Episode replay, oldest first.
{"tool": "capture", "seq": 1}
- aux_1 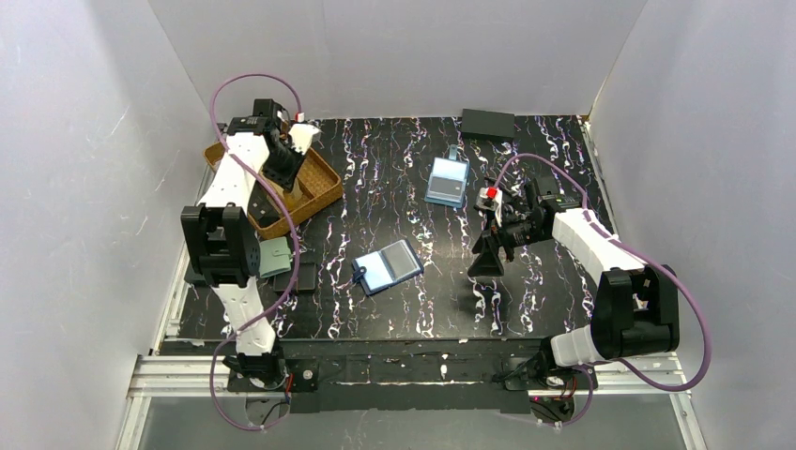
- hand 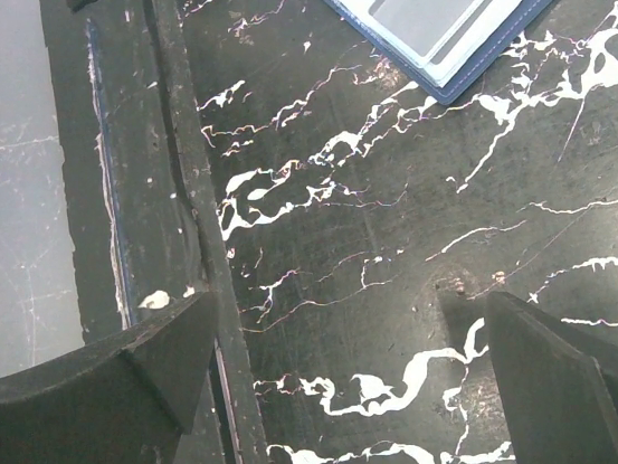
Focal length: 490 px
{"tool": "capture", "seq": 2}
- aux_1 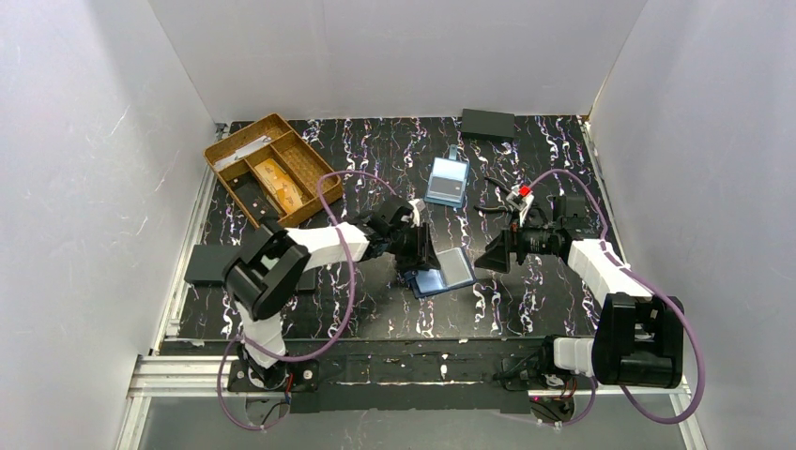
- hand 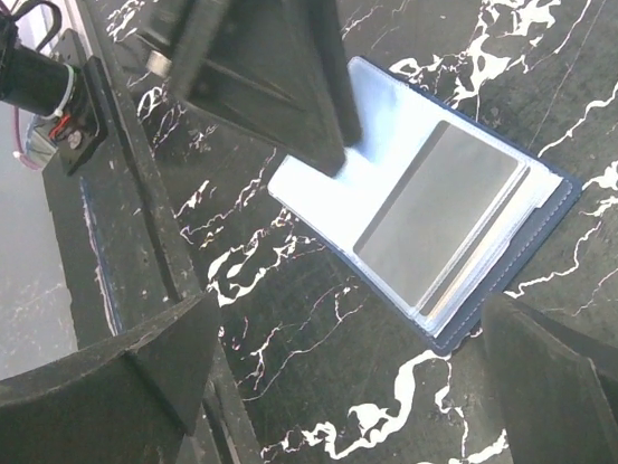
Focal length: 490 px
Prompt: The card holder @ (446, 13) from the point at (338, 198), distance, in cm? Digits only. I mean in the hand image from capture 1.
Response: 11.4

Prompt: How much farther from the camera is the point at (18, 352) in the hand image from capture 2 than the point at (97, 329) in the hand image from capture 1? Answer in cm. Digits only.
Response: 13.4

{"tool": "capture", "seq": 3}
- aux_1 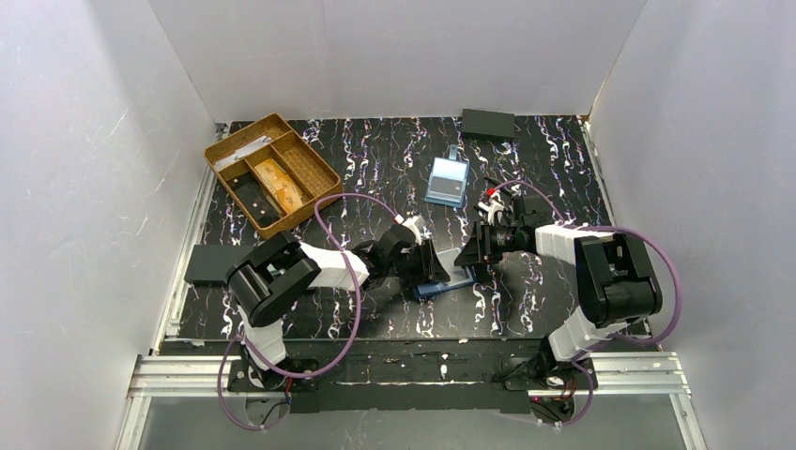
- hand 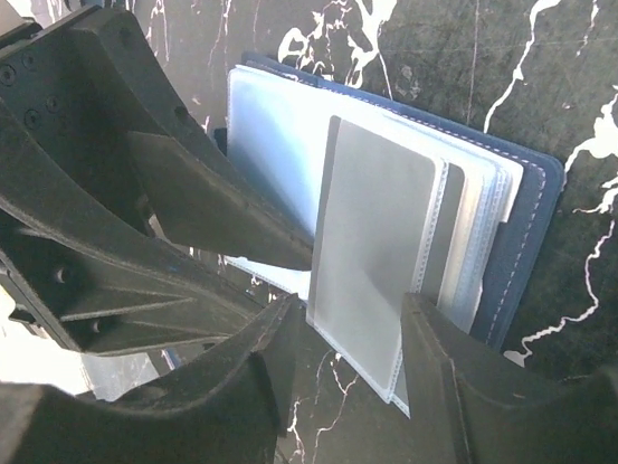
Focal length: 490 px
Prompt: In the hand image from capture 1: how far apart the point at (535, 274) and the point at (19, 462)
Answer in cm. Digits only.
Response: 21.2

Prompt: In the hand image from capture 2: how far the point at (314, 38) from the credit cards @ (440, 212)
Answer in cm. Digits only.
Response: 10.0

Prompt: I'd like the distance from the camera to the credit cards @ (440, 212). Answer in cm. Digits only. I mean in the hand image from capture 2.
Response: 23.4

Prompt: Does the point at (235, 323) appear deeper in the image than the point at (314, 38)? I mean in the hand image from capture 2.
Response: Yep

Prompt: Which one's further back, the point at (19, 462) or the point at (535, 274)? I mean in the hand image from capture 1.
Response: point at (535, 274)

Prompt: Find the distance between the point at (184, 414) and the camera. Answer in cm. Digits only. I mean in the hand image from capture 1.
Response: 12.5

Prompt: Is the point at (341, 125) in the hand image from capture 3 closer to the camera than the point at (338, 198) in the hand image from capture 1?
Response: Yep

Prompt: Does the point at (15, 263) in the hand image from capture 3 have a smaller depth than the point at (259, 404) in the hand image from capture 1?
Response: Yep

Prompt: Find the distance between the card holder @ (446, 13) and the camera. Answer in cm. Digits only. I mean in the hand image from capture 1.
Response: 24.5

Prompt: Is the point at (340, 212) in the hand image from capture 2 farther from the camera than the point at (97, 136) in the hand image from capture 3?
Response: Yep

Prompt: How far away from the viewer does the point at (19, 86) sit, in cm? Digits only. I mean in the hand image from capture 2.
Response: 50.9

